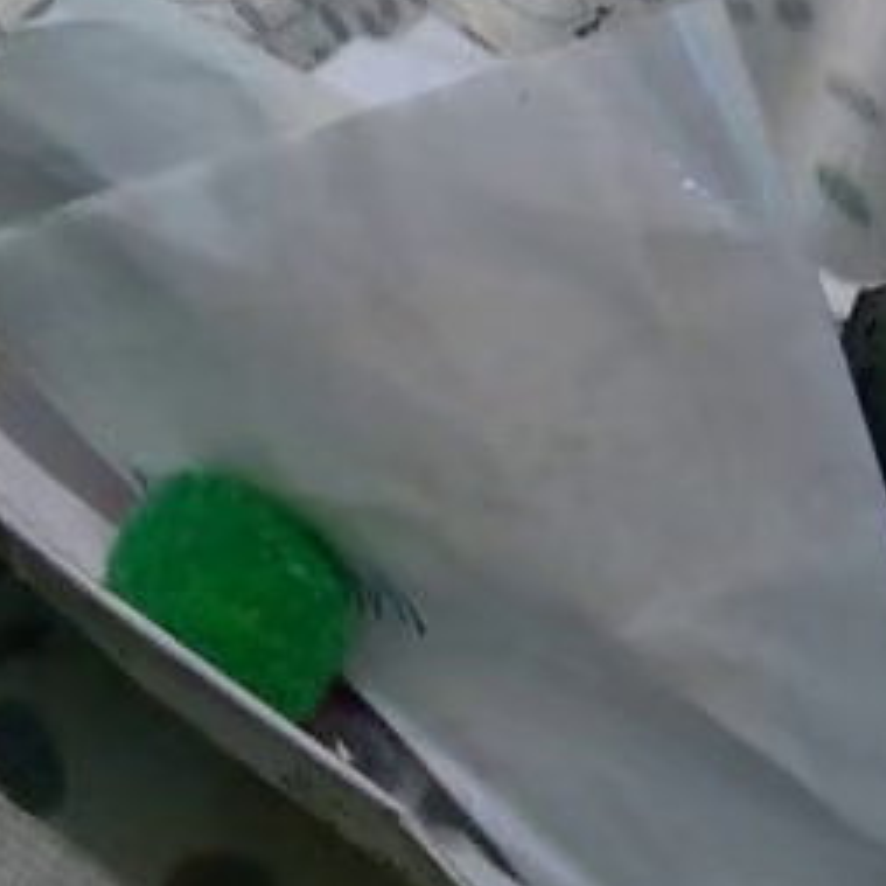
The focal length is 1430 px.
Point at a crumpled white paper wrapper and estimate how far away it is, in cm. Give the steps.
Pixel: (506, 464)
Edge pixels: (369, 701), (786, 214)
Apparent size = sqrt((786 - 369)^2 + (701 - 214)^2) = 641 px
Actual size: about 3.9 cm
Distance = focal length * actual size / apparent size = 1430 * 3.9 / 641 = 8.7 cm
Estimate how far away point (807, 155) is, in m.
0.149
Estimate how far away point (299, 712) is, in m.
0.085
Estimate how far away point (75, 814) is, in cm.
9.0
